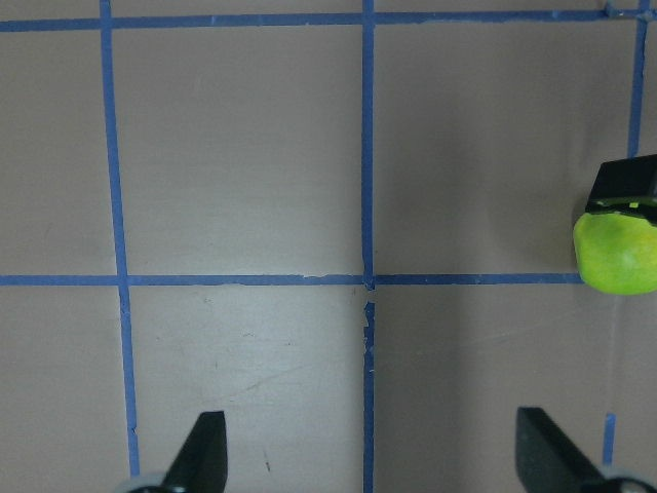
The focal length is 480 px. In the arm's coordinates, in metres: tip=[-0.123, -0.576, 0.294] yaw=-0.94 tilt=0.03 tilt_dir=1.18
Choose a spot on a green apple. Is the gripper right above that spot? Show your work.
Green apple: pixel (614, 243)
Spot straight below the gripper: (351, 281)
Offset right in the picture ≈ 0.214 m
Offset up in the picture ≈ 0.037 m
Picture right, in the arm's axes = (cos(yaw), sin(yaw)) = (cos(-0.94), sin(-0.94)) = (0.590, -0.808)
Picture up, in the arm's axes = (-sin(yaw), cos(yaw)) = (0.808, 0.590)
Move = offset right × picture right + offset up × picture up = 0.214 × (0.590, -0.808) + 0.037 × (0.808, 0.590) = (0.156, -0.151) m
New position = tip + move = (-0.123, -0.576) + (0.156, -0.151) = (0.033, -0.727) m
Distance to move = √(0.156² + (-0.151)²) = 0.217 m
Lined up (within 0.02 m)? 0.217 ≥ 0.02, so no
